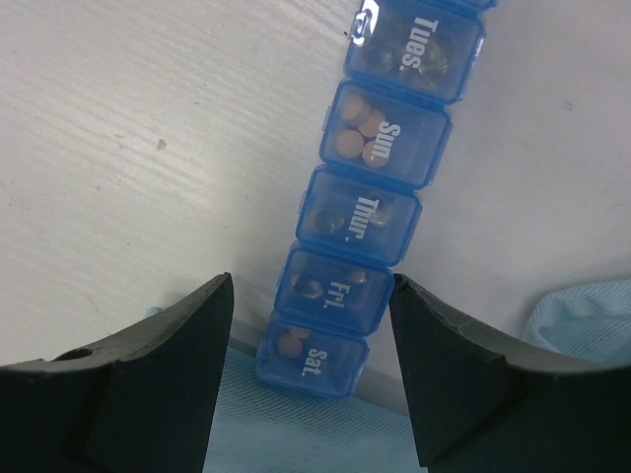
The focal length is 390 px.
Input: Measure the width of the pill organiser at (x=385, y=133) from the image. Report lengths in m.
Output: 0.026 m.
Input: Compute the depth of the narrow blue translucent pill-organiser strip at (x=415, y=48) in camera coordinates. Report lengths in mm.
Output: 117 mm.
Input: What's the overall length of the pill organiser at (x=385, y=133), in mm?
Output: 40 mm.
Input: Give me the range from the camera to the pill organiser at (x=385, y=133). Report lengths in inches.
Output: 4.9 in.
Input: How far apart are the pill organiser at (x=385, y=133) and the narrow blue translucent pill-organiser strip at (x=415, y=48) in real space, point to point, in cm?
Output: 2.7 cm.
